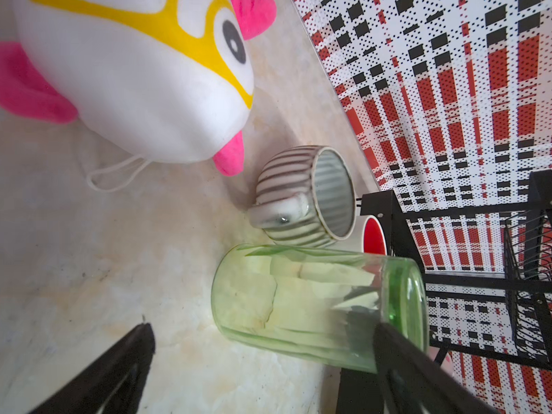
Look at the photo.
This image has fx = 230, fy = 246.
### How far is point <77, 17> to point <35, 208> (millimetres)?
89 mm

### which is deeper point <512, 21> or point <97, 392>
point <512, 21>

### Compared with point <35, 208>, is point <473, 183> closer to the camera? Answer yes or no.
no

